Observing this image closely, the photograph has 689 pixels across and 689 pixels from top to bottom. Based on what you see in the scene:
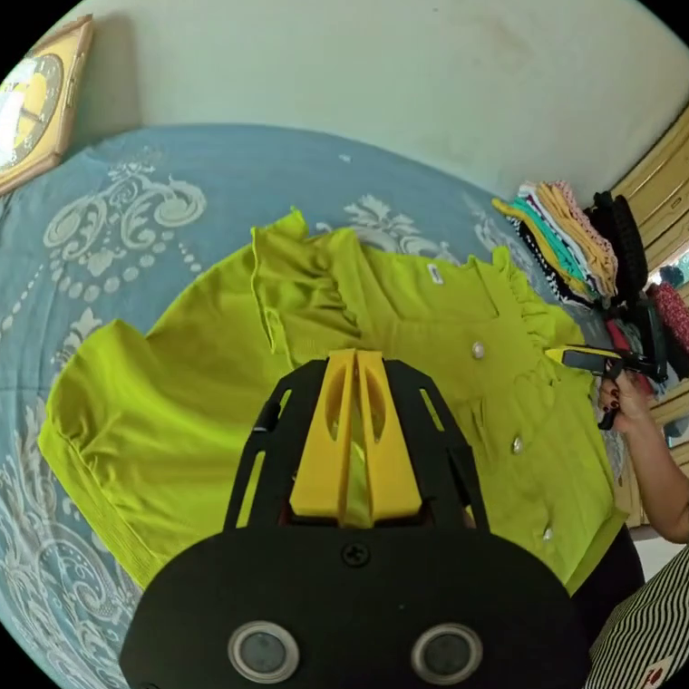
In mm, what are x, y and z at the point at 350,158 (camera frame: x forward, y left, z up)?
(573, -11, 490)

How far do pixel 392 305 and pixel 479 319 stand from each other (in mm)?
188

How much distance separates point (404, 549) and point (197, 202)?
473mm

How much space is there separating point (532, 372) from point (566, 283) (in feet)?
1.87

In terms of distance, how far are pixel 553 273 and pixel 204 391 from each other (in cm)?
106.5

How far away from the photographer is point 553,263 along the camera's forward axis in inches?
27.68

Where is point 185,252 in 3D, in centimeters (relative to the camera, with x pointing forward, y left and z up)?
(29.0, 21.0, 12.4)

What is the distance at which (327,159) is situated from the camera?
1.738 feet

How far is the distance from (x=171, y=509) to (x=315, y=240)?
1.178ft

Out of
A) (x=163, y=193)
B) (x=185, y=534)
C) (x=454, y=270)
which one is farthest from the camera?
(x=454, y=270)

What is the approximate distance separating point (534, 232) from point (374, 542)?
1107mm

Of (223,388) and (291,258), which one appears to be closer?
(223,388)

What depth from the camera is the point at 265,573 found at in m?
0.04

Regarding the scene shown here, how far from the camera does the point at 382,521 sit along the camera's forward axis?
0.187 ft

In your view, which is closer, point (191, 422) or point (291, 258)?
point (191, 422)

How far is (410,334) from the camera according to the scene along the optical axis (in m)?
0.34

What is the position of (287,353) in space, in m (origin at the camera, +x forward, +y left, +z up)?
(0.245, 0.055, -0.008)

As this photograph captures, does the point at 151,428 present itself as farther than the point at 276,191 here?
No

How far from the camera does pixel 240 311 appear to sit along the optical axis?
266mm

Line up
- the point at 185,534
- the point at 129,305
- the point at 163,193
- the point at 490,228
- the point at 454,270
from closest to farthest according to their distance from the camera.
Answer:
the point at 185,534 → the point at 129,305 → the point at 163,193 → the point at 454,270 → the point at 490,228

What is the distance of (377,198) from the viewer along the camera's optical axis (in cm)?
50.5

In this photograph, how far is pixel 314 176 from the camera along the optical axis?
1.538 ft

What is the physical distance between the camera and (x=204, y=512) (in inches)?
6.80
